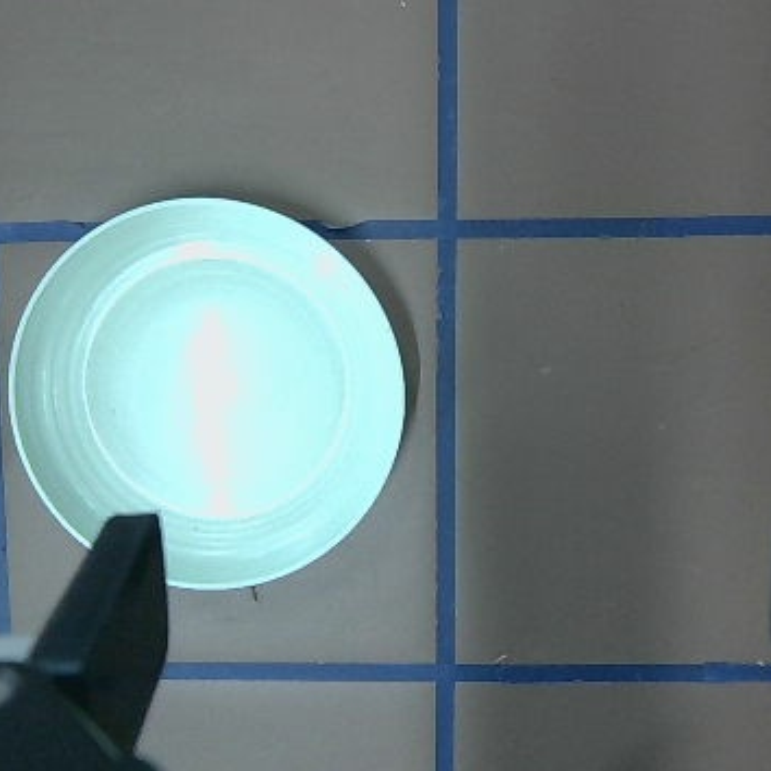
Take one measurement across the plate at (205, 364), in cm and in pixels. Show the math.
Actual size ≈ 19.9 cm
Edge pixels: (27, 307), (389, 474)
Size in the image = √((389 - 27)² + (474 - 307)²) = 399 px
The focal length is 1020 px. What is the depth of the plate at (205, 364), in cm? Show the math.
Depth = focal length · actual size / size in the image = 1020 · 19.9 / 399 = 50.9 cm
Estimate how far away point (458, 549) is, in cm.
53.5
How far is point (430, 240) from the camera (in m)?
0.518
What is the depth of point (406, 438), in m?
0.529
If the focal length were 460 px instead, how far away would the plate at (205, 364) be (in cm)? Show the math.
Depth = focal length · actual size / size in the image = 460 · 19.9 / 399 = 22.9 cm
